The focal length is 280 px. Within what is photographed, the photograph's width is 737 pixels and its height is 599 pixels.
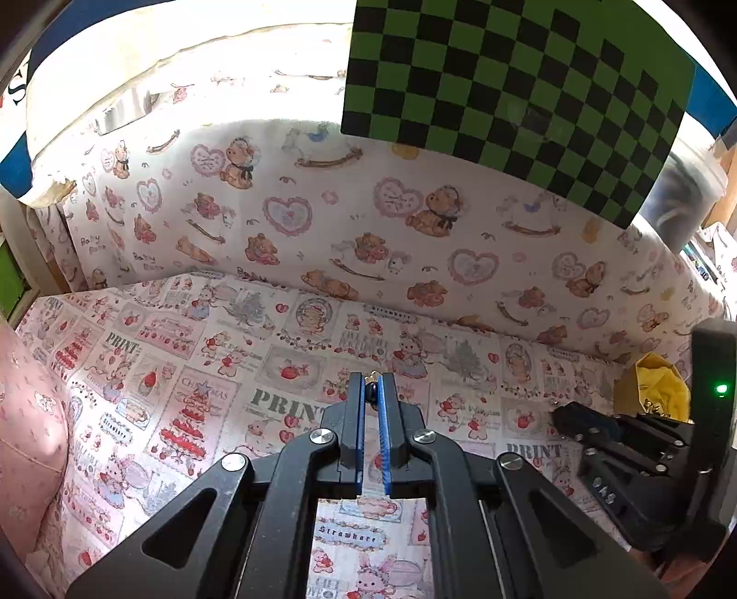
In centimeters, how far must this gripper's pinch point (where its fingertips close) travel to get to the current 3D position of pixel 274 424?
6.9

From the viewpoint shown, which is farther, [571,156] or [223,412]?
[223,412]

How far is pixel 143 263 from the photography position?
0.23 meters

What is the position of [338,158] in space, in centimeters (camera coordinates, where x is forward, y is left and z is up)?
(14.3, 1.6, 8.4)

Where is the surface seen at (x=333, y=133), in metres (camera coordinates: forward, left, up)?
(0.132, 0.018, 0.094)

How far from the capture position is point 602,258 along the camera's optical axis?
0.490ft

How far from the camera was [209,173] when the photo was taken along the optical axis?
0.16 metres

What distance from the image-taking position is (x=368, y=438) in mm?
156

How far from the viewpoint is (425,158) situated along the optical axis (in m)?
0.14

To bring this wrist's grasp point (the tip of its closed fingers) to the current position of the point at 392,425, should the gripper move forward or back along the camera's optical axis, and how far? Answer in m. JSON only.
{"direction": "back", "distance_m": 0.046}

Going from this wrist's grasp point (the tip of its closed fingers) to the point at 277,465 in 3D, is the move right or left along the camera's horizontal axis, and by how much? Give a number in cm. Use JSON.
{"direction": "left", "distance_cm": 2.4}

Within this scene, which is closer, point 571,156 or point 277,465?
point 277,465

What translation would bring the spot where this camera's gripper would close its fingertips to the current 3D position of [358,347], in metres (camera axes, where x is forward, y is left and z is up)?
(0.069, 0.006, 0.007)

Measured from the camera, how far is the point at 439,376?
19.5 centimetres

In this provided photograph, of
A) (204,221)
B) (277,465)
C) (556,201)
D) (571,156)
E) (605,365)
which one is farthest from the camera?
(605,365)

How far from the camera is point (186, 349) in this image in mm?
179

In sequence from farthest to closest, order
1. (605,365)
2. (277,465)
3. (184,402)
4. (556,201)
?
(605,365) > (184,402) > (556,201) > (277,465)

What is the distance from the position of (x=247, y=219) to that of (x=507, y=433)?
9.51 inches

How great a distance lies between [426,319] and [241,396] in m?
0.15

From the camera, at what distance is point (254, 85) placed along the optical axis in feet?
0.62

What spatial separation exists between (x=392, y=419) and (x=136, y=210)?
265mm

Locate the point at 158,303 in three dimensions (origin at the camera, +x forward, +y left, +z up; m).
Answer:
(0.208, 0.191, 0.004)

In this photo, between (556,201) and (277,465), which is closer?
(277,465)

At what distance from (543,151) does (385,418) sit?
13.3 cm

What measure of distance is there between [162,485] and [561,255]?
29.9cm

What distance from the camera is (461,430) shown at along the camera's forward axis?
16.8 centimetres

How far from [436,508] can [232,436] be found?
135 millimetres
